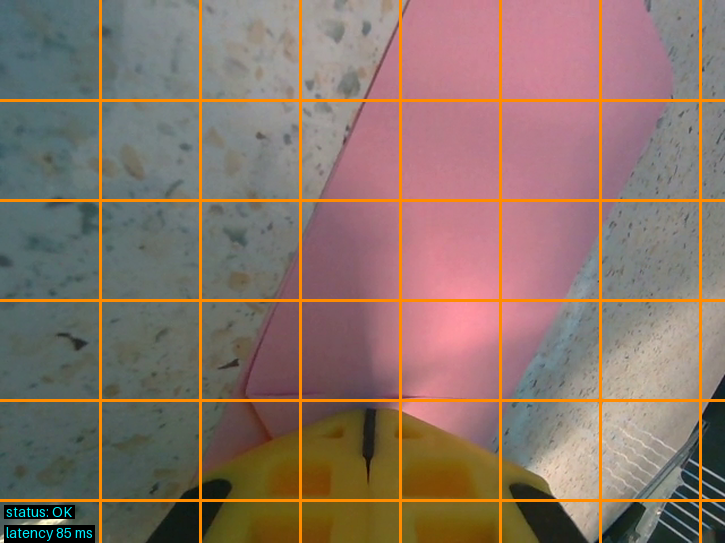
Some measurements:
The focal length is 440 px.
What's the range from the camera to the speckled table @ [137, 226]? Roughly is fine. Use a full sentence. The distance between the lens and the speckled table @ [137, 226] is 51 millimeters.
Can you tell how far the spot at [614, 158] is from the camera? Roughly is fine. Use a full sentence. The estimated depth of the spot at [614, 158] from the camera is 119 millimeters.
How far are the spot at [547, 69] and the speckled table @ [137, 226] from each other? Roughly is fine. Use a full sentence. The 3D distance between the spot at [547, 69] and the speckled table @ [137, 226] comes to 80 millimeters.
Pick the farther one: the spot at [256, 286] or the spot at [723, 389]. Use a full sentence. Given the spot at [256, 286] and the spot at [723, 389], the farther one from the lens is the spot at [723, 389].
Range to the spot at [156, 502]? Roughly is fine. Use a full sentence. Relative to the camera, the spot at [156, 502] sits at a depth of 68 millimeters.
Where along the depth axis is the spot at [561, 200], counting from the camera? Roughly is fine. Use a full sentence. The distance from the camera to the spot at [561, 200] is 109 millimeters.
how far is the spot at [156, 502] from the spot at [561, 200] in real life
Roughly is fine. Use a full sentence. The actual distance between the spot at [561, 200] and the spot at [156, 502] is close to 106 millimeters.
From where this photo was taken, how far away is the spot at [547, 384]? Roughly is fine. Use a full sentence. The range from the camera to the spot at [547, 384] is 154 millimeters.
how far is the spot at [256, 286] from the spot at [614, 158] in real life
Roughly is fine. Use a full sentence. Between the spot at [614, 158] and the spot at [256, 286], the distance is 105 millimeters.
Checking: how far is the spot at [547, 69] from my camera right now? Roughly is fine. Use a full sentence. The spot at [547, 69] lies at roughly 86 millimeters from the camera.
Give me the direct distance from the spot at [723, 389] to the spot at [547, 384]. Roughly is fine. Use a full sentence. The spot at [723, 389] and the spot at [547, 384] are 555 millimeters apart.
